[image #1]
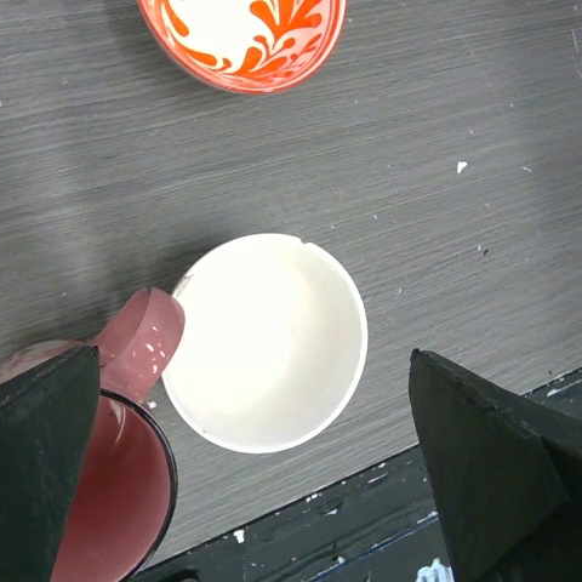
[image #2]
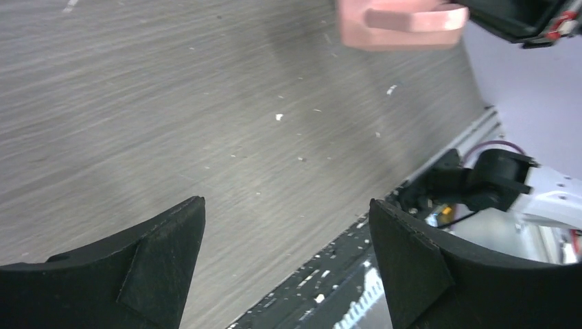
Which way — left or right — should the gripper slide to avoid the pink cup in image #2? left
